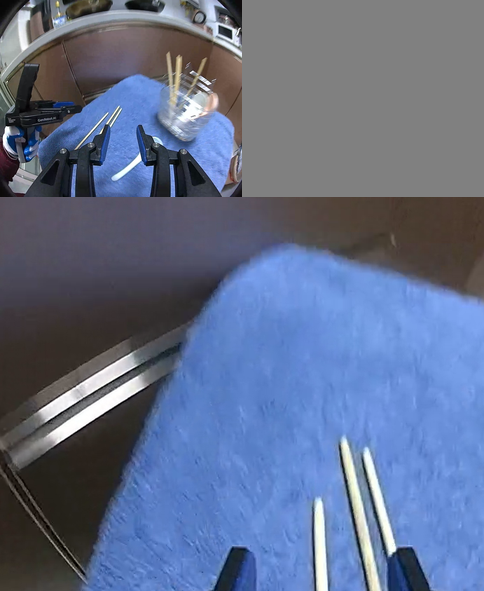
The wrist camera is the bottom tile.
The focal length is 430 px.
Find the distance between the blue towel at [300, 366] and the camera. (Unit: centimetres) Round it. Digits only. 31
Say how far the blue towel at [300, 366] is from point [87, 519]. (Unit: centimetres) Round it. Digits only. 28
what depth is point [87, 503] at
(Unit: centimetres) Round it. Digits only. 41
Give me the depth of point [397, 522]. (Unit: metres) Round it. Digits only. 0.22
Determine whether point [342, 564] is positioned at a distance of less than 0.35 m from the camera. Yes.
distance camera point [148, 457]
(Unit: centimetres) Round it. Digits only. 25
